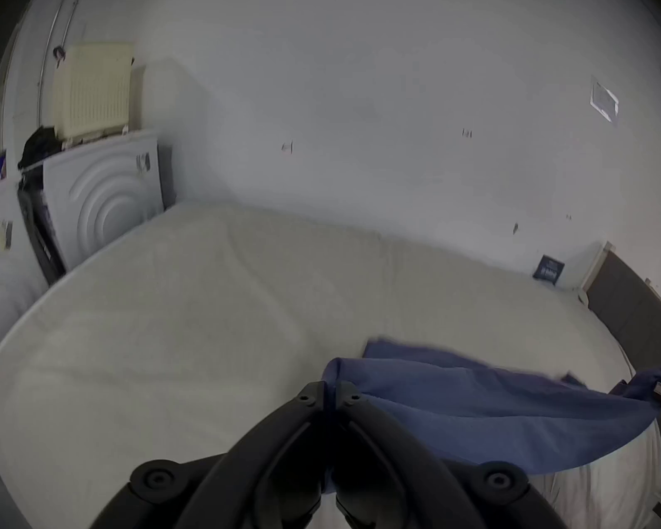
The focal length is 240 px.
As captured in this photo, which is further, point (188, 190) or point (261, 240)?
point (188, 190)

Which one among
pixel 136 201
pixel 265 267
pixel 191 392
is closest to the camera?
pixel 191 392

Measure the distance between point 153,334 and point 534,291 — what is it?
1191 millimetres

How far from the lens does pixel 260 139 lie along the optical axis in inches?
33.48

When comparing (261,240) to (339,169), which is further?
(339,169)

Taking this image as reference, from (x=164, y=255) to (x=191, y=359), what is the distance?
35.7 centimetres

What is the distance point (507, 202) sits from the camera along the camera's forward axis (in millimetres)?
759

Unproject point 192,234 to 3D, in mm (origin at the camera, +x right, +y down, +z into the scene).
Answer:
(-420, -96, 645)

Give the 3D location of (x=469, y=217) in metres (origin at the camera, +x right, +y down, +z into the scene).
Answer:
(0.549, -0.192, 0.831)

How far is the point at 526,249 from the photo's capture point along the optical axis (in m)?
0.82

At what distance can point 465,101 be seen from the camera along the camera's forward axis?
626 millimetres

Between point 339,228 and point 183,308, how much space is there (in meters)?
0.58

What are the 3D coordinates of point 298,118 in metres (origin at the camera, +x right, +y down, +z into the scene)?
(-0.118, -0.550, 0.786)

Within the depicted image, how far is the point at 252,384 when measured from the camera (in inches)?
12.02

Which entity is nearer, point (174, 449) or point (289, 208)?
point (174, 449)

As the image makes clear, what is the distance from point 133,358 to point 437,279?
0.75 meters

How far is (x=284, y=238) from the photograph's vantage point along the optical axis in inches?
27.65

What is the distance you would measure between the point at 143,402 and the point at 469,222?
3.572 ft

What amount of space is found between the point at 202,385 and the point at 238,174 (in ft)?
2.93

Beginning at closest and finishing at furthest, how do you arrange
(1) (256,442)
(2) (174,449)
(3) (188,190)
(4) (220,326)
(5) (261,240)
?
(1) (256,442)
(2) (174,449)
(4) (220,326)
(5) (261,240)
(3) (188,190)

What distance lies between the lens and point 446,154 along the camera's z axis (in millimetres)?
743

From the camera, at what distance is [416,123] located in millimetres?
713

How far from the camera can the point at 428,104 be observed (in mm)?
670
